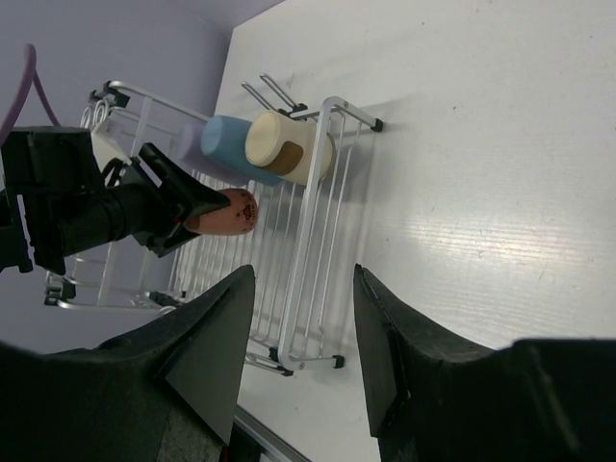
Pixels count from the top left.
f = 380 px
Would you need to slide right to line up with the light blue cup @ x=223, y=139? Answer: nope
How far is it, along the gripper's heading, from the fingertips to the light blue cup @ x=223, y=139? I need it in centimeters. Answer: 28.3 centimeters
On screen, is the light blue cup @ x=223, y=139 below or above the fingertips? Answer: above
